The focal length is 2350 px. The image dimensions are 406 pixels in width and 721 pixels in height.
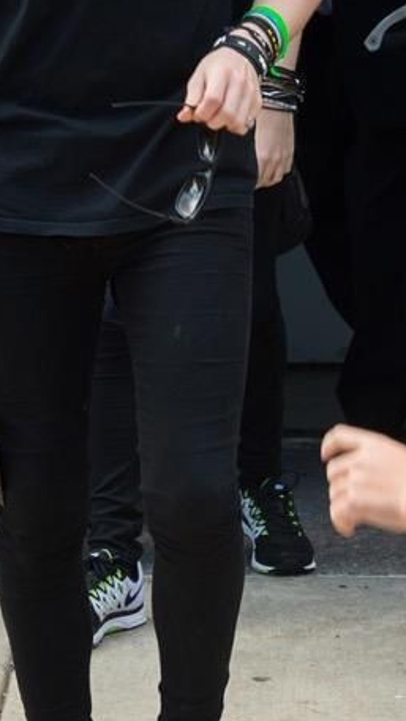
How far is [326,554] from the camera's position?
4.92 meters

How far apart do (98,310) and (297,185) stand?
135 centimetres

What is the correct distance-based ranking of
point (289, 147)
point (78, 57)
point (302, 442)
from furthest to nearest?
point (302, 442)
point (289, 147)
point (78, 57)

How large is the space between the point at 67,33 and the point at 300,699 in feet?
4.84

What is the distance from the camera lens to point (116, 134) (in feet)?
9.90

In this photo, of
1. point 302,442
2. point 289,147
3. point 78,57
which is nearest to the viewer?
point 78,57

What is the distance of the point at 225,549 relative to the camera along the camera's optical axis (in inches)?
122

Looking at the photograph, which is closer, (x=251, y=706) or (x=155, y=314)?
(x=155, y=314)

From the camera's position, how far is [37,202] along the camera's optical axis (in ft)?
9.95

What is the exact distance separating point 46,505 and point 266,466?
5.74ft

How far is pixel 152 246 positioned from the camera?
3.05 m

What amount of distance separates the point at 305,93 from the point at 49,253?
253 cm

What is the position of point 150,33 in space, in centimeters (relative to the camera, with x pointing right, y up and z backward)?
(-7, 42, -301)

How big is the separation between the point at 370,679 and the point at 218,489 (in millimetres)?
1187

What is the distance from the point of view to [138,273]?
3.07m

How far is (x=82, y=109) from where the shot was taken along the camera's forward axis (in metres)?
3.04

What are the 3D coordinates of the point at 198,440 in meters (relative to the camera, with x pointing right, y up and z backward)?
(-0.01, -0.10, -3.03)

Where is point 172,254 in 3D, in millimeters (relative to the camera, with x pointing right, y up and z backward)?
(-39, 136, -3032)

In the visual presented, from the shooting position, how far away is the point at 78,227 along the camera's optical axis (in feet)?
9.85

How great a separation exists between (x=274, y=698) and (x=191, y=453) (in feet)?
3.71

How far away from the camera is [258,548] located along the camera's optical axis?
15.7 ft

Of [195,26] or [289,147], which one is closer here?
[195,26]

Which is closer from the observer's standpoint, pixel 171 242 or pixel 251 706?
pixel 171 242
